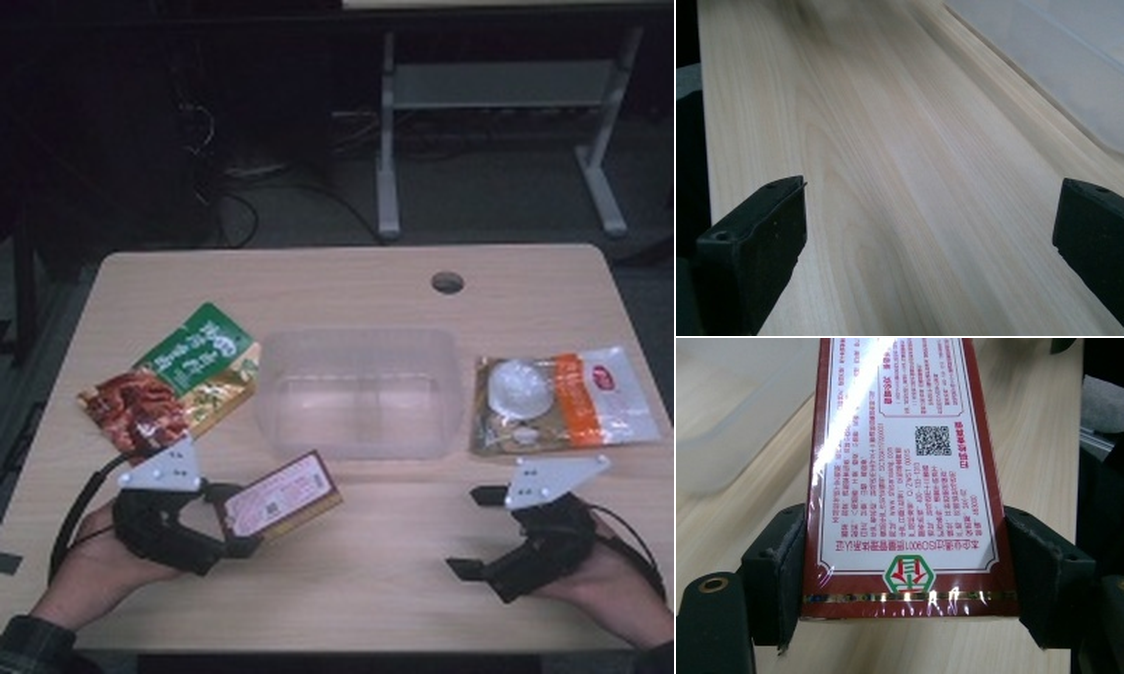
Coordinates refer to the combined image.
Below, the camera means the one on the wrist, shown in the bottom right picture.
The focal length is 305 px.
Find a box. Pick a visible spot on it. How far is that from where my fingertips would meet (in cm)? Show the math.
Where the fingertips would meet: at (900, 526), depth: about 11.4 cm
Box: at (903, 478), depth: about 8.5 cm
Ahead = object depth - fingertip depth = 8.5 - 11.4 = -2.9 cm
Right of the fingertips: about -0.2 cm
Down from the fingertips: about -1.5 cm
Total distance = sqrt(ahead^2 + right^2 + down^2) = sqrt((-2.9)^2 + (-0.2)^2 + (-1.5)^2) = 3.3 cm
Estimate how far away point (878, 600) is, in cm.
7.4
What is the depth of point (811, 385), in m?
0.222
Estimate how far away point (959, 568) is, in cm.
7.7
